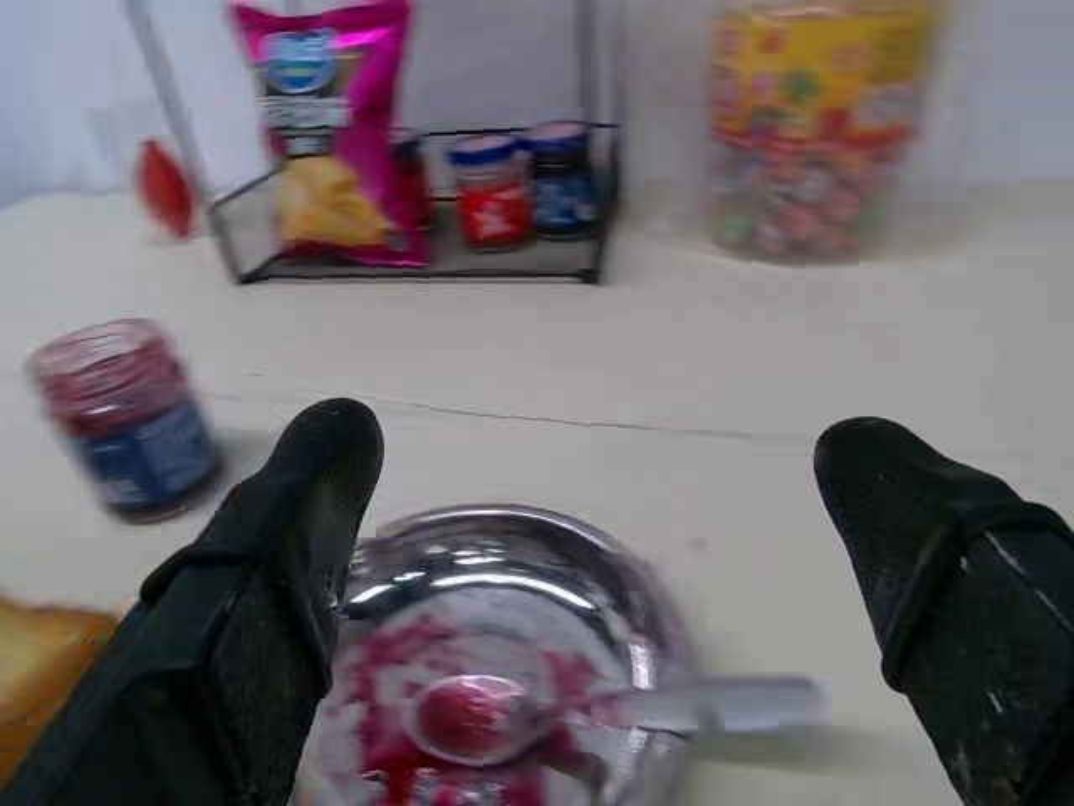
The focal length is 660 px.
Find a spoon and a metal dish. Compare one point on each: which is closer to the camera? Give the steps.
Spoon: pixel (472, 721), depth ≈ 20.5 cm
Metal dish: pixel (531, 586), depth ≈ 23.8 cm
Depths: 20.5 < 23.8
Answer: spoon
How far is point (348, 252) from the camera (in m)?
0.533
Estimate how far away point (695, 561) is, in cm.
25.5
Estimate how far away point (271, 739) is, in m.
0.066
